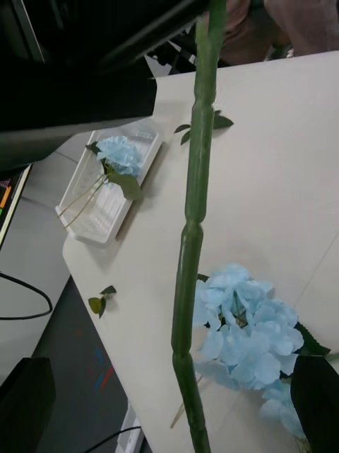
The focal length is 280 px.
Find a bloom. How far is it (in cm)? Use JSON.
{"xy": [120, 154], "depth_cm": 67.7}
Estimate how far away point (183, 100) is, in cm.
74.5
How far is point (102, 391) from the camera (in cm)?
181.0
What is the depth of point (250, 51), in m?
1.27
